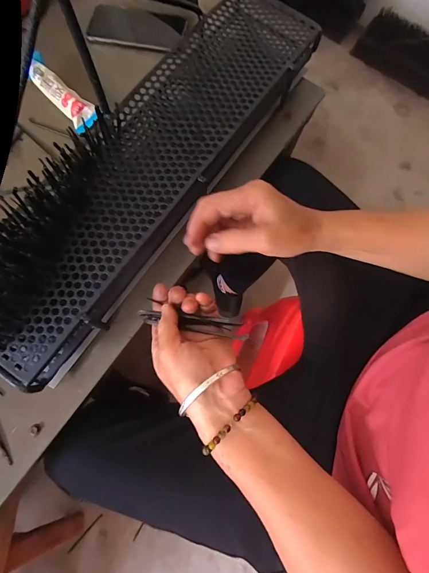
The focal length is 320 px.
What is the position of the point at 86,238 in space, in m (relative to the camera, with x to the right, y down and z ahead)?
(-0.144, -0.054, 0.363)

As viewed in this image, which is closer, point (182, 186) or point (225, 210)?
point (225, 210)

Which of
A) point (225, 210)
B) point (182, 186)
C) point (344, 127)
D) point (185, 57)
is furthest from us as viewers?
point (344, 127)

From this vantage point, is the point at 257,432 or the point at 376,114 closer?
the point at 257,432

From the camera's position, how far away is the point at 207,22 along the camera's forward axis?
1.502ft

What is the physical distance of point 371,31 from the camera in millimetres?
1201

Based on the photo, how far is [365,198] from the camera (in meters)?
1.14

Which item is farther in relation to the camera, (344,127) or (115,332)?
(344,127)

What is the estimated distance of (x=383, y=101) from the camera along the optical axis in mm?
1277

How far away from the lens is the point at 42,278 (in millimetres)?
349

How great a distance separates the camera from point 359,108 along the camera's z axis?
4.046 ft

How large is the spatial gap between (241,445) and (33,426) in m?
0.28

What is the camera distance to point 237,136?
419mm

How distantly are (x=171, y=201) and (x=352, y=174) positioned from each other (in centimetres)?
99.3

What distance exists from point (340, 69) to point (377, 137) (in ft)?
1.10

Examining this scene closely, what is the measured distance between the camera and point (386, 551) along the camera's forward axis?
25.0 centimetres

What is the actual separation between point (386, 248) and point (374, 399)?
0.15 metres

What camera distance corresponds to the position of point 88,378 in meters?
0.40

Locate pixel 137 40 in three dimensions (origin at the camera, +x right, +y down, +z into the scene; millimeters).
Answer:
(-131, -420, 550)

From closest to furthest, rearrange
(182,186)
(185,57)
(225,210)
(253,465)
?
(253,465) → (225,210) → (182,186) → (185,57)

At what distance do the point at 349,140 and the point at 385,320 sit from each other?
996 millimetres

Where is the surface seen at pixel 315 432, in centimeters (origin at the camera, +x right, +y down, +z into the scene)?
(13.6, 19.7, 43.3)

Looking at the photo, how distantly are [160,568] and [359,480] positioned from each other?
2.586ft
